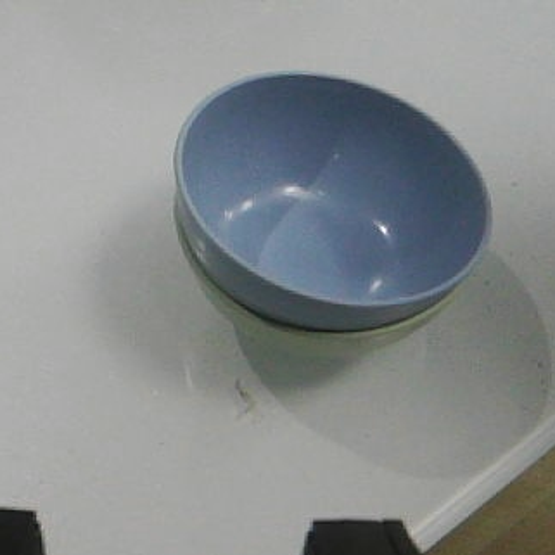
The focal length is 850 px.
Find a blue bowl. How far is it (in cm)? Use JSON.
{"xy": [334, 196], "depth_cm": 41.0}
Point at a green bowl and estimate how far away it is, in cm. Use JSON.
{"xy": [386, 331], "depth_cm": 33.3}
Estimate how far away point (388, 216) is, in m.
0.400
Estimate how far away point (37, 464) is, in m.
0.375
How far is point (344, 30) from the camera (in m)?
0.496
